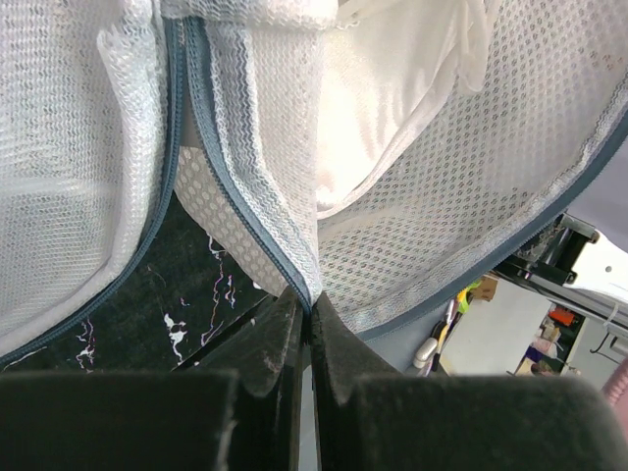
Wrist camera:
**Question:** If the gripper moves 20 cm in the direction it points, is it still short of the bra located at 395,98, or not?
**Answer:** no

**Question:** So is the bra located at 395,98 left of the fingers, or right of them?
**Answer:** right

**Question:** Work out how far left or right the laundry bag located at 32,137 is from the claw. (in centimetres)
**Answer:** left 6.7

